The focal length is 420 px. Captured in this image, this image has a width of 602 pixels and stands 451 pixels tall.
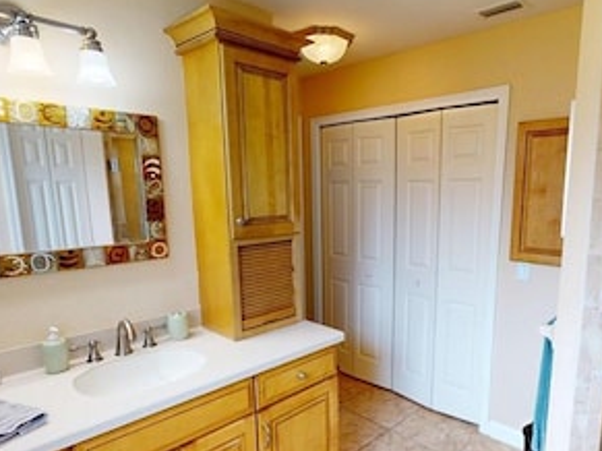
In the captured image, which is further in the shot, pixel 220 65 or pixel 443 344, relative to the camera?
pixel 443 344

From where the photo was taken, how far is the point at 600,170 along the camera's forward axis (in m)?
1.27

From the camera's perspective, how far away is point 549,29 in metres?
2.04

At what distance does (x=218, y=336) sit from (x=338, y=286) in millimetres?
1533

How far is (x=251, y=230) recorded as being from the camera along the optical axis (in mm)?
1859

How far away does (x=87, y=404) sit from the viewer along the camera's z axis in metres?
1.36

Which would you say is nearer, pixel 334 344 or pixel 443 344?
pixel 334 344

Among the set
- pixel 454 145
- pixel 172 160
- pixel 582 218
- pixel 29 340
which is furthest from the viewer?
pixel 454 145

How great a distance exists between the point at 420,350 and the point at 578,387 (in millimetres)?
1445

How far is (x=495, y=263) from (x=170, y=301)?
1735 millimetres

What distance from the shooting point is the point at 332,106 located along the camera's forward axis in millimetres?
3197

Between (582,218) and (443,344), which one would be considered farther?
(443,344)

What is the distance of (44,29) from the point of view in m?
1.70

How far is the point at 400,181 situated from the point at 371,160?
0.28 metres

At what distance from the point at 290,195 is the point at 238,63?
1.90 ft

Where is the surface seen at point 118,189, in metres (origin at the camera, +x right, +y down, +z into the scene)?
(-0.70, -0.13, 1.83)

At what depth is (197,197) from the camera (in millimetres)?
1969

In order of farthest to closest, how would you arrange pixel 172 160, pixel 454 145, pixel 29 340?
1. pixel 454 145
2. pixel 172 160
3. pixel 29 340

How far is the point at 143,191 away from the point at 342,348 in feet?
6.95

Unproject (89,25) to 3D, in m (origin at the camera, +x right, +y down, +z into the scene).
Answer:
(-0.76, -0.73, 1.80)

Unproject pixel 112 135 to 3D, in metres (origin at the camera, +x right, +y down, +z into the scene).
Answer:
(-0.70, -0.33, 1.81)

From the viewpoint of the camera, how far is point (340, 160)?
10.3 ft

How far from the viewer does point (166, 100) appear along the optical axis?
1.93m
